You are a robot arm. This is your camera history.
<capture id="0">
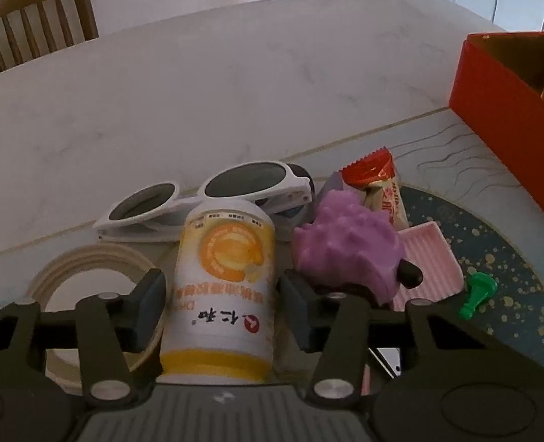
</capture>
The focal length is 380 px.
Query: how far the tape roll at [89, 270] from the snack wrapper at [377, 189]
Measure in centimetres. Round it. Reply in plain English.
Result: The real-world distance between the tape roll at [89, 270] and the snack wrapper at [377, 189] is approximately 17 cm.
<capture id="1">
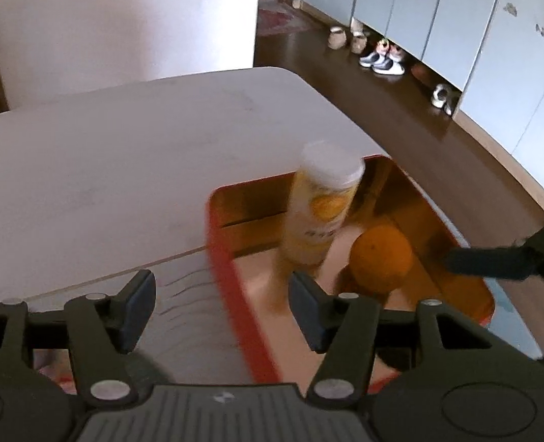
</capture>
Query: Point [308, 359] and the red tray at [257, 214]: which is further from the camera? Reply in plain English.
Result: Between point [308, 359] and the red tray at [257, 214], the more distant from the lens is the red tray at [257, 214].
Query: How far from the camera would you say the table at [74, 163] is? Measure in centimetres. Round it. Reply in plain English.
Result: The table at [74, 163] appears at a camera distance of 38 cm.
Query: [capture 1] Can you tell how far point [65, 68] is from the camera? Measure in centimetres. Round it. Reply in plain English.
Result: The depth of point [65, 68] is 98 cm.
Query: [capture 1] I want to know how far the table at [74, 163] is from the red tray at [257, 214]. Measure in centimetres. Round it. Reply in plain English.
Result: A straight line from the table at [74, 163] to the red tray at [257, 214] would be 21 cm long.
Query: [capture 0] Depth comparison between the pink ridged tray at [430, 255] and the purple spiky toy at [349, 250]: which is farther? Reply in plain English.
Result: In terms of distance to the camera, between the pink ridged tray at [430, 255] and the purple spiky toy at [349, 250] the larger belongs to the pink ridged tray.
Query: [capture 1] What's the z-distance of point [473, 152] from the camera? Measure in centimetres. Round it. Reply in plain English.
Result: The camera depth at point [473, 152] is 181 cm.
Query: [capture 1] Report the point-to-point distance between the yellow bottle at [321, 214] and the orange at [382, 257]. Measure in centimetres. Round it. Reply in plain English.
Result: Taking depth into account, the yellow bottle at [321, 214] and the orange at [382, 257] are 7 cm apart.
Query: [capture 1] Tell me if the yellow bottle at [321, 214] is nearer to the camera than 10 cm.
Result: no
